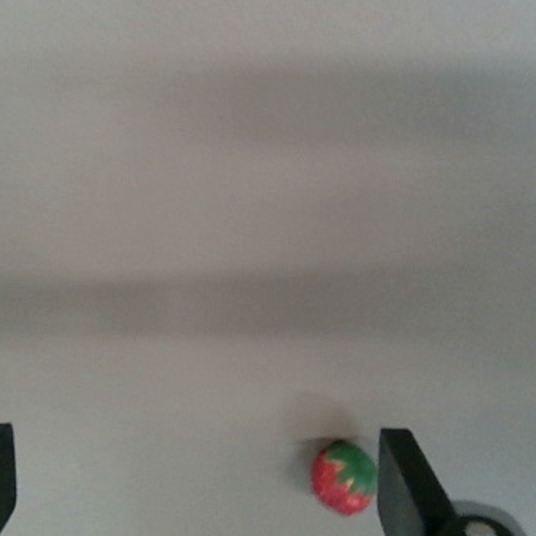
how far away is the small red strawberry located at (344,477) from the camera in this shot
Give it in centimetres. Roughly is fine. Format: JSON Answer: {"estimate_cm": 29}
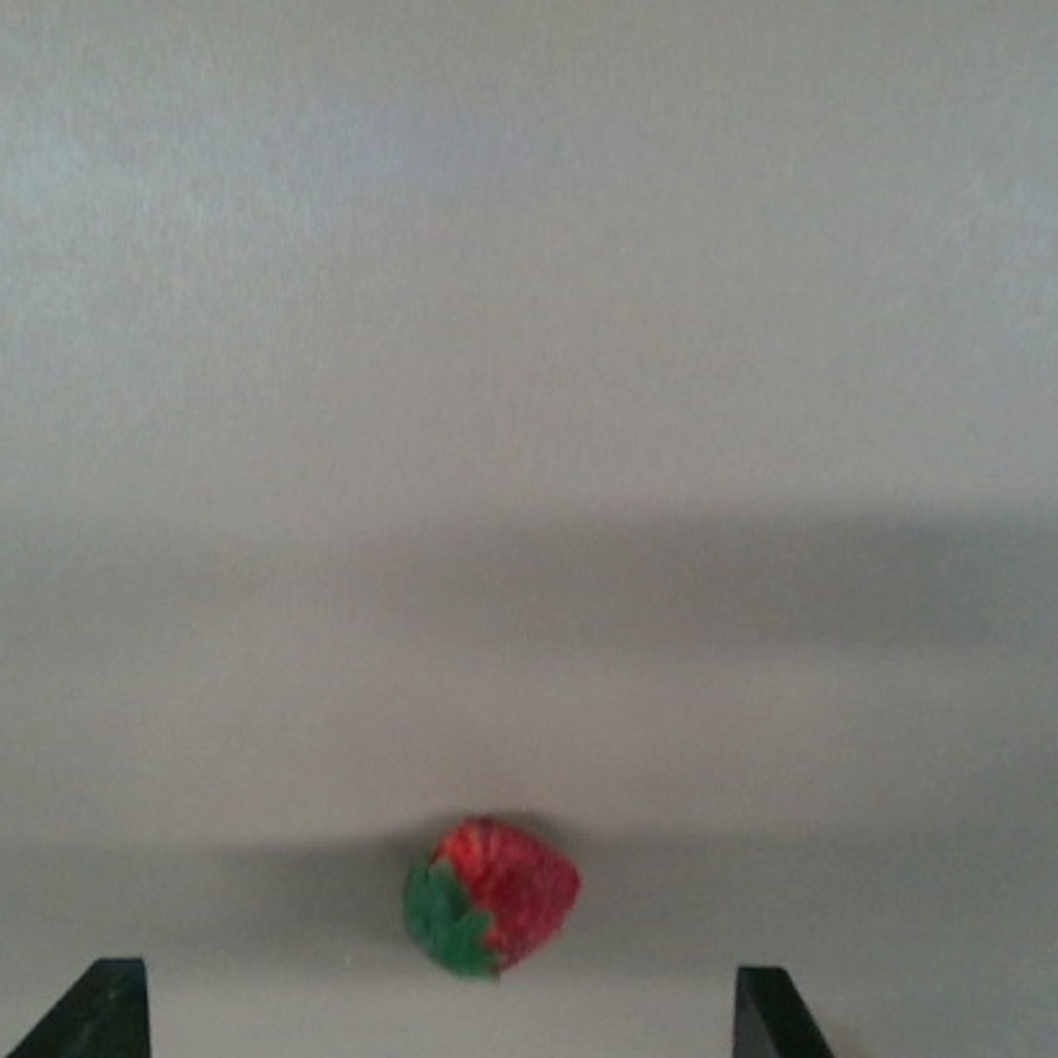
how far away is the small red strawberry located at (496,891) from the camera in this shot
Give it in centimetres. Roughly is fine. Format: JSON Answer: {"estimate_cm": 20}
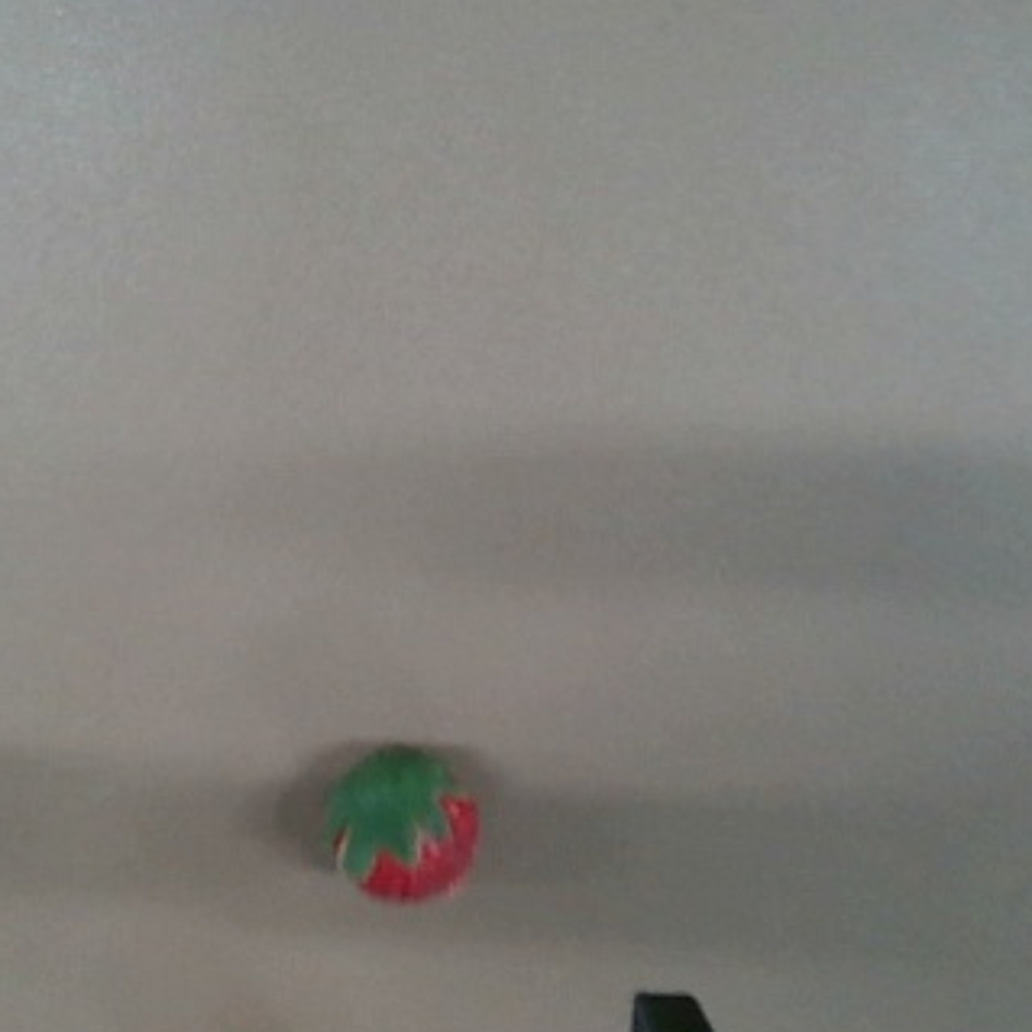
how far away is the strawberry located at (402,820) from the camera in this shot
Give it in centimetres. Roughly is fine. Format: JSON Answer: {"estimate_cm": 25}
